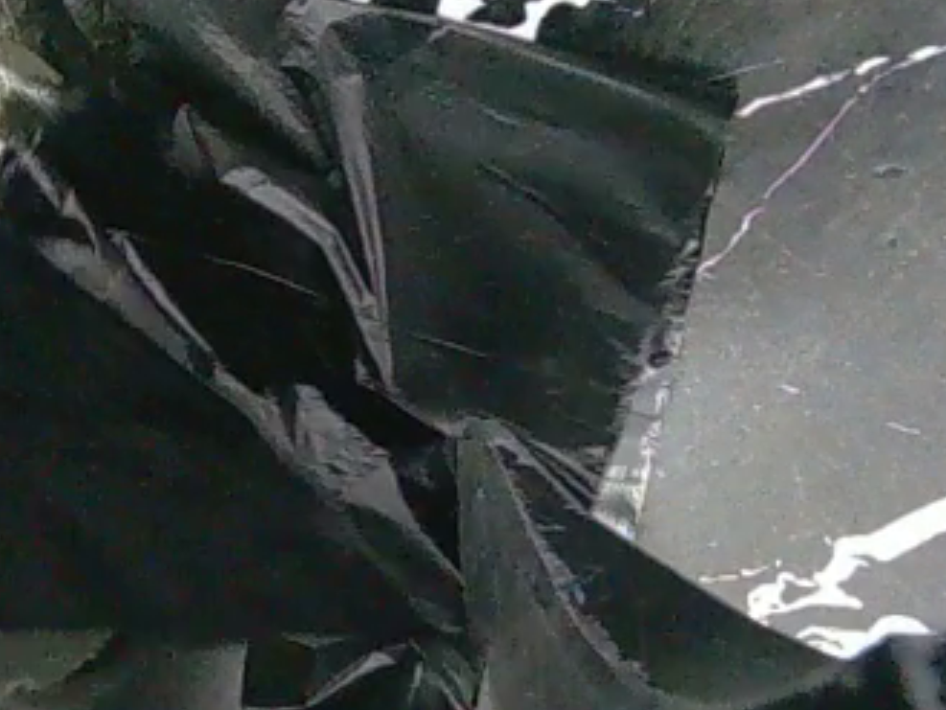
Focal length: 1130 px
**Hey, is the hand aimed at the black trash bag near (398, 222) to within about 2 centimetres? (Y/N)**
Y

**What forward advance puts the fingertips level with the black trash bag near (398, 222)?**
around 1.4 inches

